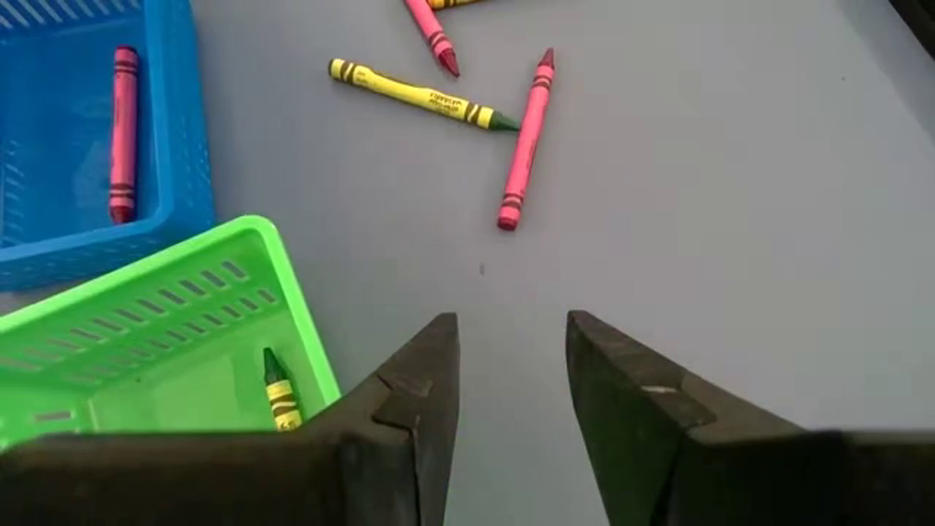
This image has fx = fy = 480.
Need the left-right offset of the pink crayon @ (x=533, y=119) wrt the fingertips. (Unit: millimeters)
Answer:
right 19 millimeters
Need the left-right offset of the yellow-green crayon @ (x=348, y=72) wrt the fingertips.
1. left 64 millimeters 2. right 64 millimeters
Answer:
1.
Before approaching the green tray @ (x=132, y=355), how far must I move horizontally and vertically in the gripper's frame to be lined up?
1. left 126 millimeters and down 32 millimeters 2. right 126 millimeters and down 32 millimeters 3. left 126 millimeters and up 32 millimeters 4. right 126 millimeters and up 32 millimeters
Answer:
1.
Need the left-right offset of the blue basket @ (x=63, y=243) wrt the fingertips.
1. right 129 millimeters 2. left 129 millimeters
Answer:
2.
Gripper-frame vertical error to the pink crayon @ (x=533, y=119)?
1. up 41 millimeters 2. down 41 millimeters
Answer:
1.
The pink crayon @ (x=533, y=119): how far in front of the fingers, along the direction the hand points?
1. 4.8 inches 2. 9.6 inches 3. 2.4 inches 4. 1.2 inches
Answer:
1.
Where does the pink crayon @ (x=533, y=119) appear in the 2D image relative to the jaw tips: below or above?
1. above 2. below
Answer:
1.
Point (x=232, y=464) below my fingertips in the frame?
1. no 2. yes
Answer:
2.
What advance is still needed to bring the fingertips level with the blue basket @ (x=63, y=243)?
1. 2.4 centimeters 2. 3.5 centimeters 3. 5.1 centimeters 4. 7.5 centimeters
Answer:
2.
